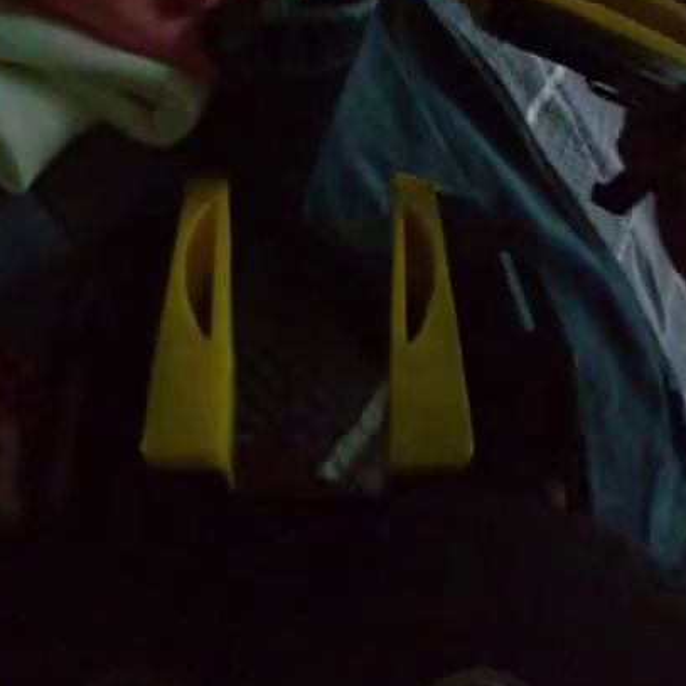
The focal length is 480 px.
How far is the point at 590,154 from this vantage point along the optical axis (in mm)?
486

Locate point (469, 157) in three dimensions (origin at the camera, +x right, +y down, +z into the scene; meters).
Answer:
(0.096, -0.132, 0.328)

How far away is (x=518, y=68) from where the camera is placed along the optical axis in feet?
1.295

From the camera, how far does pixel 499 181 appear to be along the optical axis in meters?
0.350

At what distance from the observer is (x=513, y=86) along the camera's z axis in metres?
0.383

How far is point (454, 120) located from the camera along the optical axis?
32.0cm

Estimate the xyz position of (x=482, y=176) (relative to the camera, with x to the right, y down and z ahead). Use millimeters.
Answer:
(108, -120, 336)

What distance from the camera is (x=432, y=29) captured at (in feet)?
1.025

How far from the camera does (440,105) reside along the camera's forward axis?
0.315m

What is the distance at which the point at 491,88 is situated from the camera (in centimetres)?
34.9

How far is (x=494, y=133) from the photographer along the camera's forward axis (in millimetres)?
351

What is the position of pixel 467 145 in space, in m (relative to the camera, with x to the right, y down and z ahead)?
(0.096, -0.141, 0.326)
